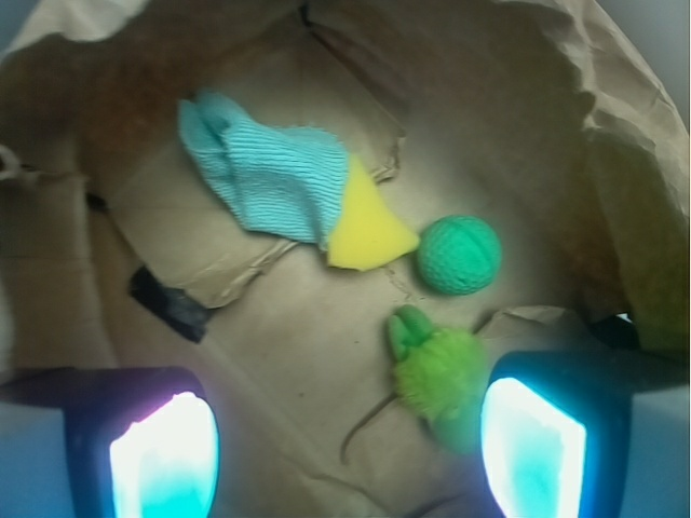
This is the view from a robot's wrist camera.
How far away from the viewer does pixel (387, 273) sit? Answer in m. Roughly 0.197 m
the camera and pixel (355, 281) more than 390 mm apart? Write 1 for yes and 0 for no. 0
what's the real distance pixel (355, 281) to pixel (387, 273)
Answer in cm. Roughly 1.8 cm
